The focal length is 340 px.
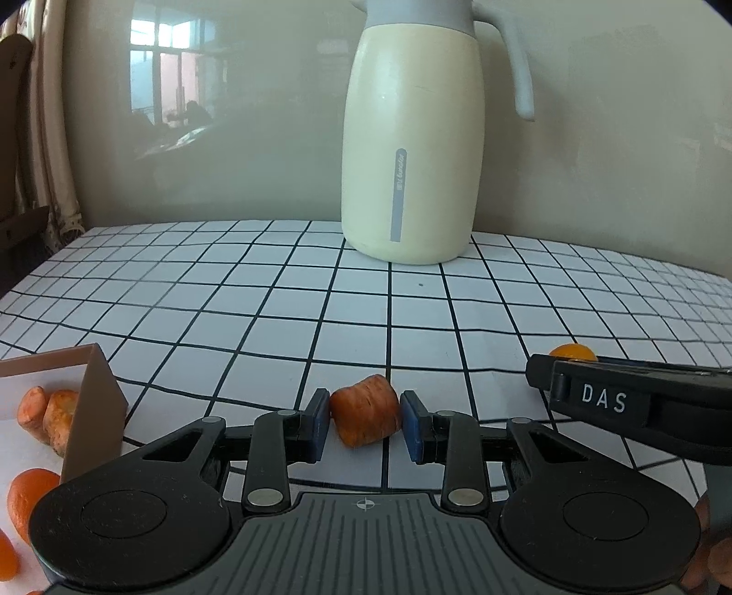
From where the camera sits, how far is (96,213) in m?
0.43

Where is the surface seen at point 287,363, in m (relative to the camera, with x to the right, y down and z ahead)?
(-0.046, 0.029, 0.199)

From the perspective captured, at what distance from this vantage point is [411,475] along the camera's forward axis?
141 millimetres

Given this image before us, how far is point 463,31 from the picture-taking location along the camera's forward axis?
199 millimetres

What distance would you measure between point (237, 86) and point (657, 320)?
54.3 centimetres

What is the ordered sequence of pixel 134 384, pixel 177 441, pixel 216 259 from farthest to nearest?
1. pixel 216 259
2. pixel 134 384
3. pixel 177 441

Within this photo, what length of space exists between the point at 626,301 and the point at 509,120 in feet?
0.81

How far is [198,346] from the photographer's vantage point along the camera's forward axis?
20.5 centimetres

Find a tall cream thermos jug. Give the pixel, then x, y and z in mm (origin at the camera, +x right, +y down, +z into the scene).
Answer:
[411,141], at (36, -136, 242)

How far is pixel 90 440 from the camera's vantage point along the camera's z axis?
102mm

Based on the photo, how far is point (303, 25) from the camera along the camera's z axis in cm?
28.9

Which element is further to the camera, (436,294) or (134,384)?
(436,294)

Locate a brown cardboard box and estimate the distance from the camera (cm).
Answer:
[93, 413], 11.1 cm

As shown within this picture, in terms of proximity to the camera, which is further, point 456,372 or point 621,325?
point 621,325

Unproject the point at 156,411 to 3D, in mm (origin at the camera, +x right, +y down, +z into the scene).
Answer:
(-116, 53, 159)

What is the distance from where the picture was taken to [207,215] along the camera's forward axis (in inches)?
17.01

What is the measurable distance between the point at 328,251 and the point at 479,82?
8.44 inches

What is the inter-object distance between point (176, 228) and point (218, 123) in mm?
147

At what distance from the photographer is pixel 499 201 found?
39.5cm
